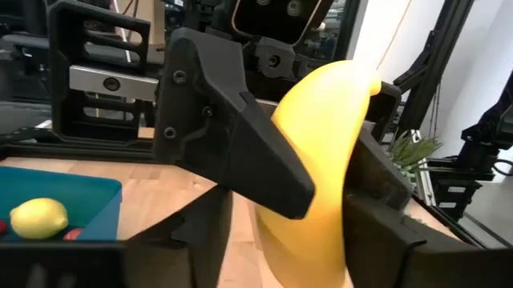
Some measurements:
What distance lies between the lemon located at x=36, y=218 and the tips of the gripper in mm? 284 mm
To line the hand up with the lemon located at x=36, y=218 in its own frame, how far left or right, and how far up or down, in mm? left 235 mm / down 101 mm
